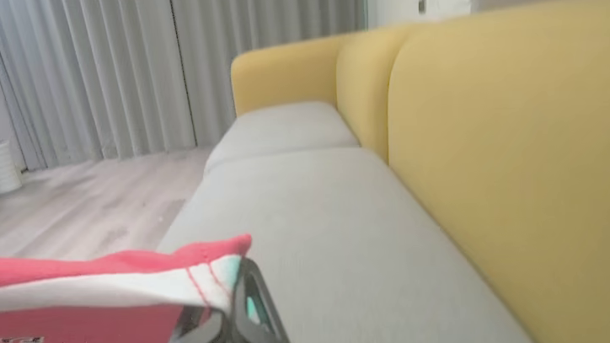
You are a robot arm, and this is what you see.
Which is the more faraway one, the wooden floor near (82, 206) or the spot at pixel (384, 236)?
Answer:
the wooden floor near (82, 206)
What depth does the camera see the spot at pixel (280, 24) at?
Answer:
around 347cm
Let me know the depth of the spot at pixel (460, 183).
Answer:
around 81cm
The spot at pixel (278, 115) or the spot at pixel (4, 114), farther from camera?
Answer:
the spot at pixel (4, 114)
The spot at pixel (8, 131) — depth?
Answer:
around 327cm
